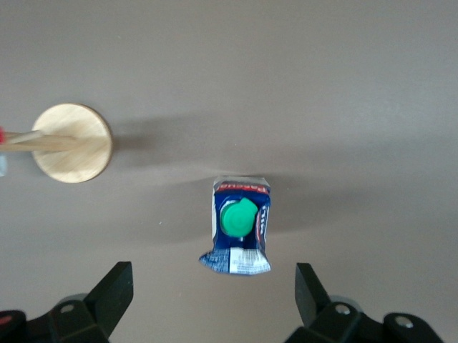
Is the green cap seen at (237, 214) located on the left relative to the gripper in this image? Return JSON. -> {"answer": false}
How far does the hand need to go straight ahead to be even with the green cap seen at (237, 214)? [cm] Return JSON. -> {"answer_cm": 9.0}
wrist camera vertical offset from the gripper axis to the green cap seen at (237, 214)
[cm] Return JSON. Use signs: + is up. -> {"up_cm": 1.8}
